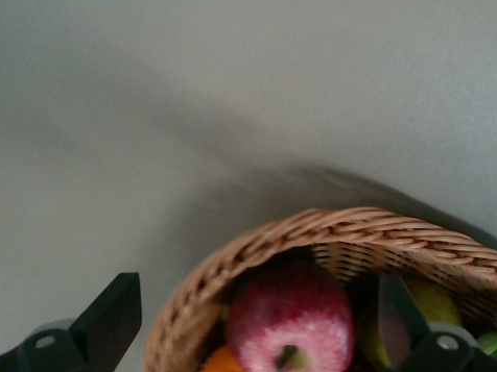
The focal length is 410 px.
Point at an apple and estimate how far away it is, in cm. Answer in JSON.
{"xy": [289, 325], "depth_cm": 21.2}
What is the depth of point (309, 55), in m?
0.260
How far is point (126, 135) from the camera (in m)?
0.275
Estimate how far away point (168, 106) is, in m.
0.270
